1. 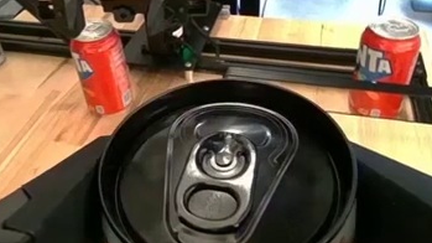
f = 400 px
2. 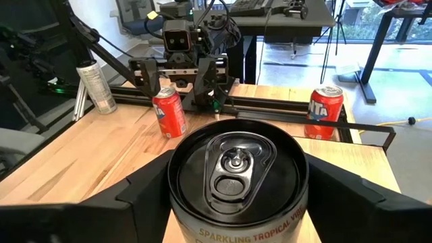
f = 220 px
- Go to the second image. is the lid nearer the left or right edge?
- right
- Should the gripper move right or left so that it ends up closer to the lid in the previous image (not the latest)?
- right
